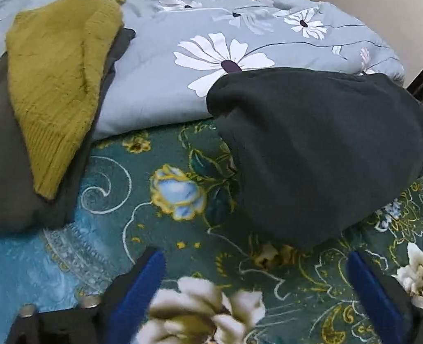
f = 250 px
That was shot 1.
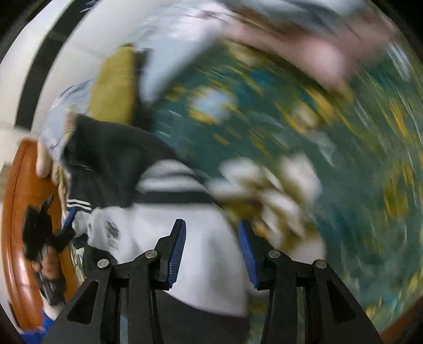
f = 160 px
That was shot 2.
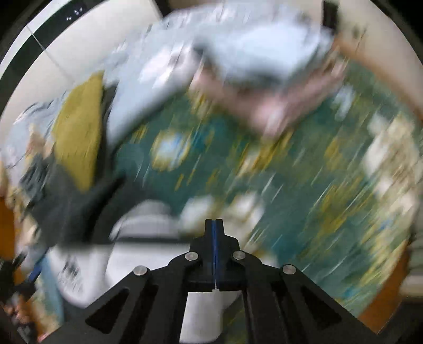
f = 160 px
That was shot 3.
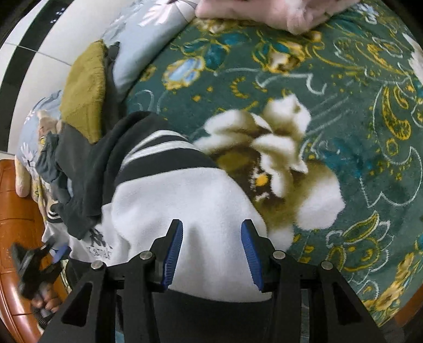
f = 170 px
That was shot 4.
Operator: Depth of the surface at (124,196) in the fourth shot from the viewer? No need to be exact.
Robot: 0.14 m
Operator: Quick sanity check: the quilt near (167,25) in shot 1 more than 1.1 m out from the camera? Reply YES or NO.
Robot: NO
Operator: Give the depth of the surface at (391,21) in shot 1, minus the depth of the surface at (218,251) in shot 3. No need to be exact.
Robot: 1.22 m
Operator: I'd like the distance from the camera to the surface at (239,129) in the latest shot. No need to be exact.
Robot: 0.17 m
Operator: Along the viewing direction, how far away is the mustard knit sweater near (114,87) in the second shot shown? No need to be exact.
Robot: 0.27 m
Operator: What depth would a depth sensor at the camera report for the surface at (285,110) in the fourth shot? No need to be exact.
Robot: 0.14 m
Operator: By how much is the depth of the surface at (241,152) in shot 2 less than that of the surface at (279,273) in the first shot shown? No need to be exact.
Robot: 0.12 m
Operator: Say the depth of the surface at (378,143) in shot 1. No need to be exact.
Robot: 0.27 m
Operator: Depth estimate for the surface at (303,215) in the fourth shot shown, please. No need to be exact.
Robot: 0.12 m
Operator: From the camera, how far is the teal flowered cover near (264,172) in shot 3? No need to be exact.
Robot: 0.23 m
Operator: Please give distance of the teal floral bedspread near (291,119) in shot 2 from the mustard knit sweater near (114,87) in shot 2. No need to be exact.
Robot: 0.35 m
